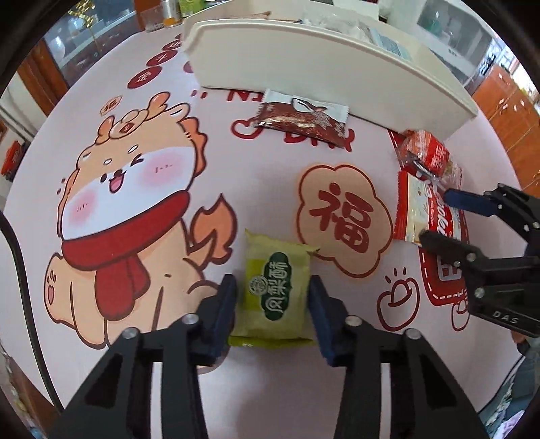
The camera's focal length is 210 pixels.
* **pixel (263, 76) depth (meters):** 0.159
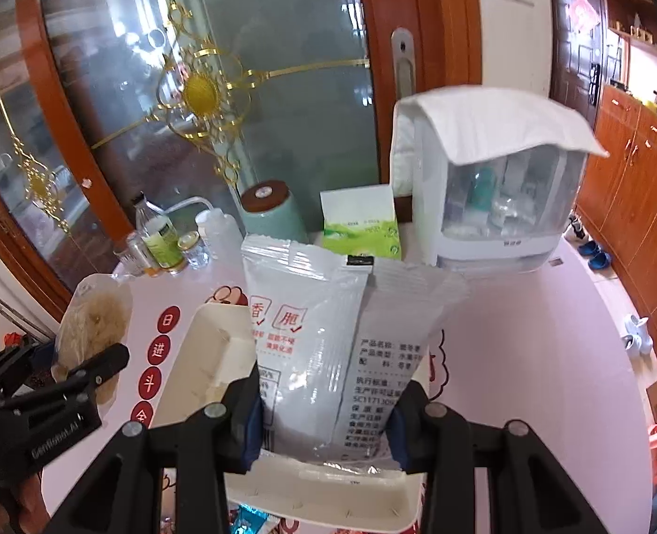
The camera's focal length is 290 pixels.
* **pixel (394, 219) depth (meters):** 0.475
